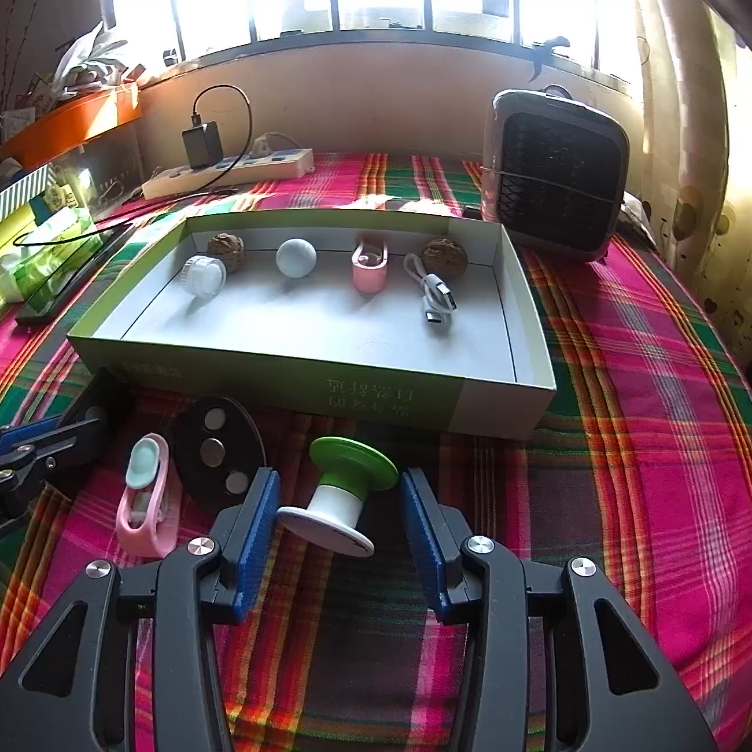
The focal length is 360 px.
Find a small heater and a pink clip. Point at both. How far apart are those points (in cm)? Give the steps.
Small heater: pixel (556, 158), depth ≈ 17.8 cm
Pink clip: pixel (369, 262), depth ≈ 21.4 cm
Offset in the image plane ≈ 16.1 cm
Depth offset = 21.4 - 17.8 = 3.6 cm
Total distance = √(offset in the image plane² + depth offset²) = √(16.1² + 3.6²) = 16.5 cm
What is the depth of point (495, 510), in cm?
12.4
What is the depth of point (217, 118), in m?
0.461
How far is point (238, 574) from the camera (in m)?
0.071
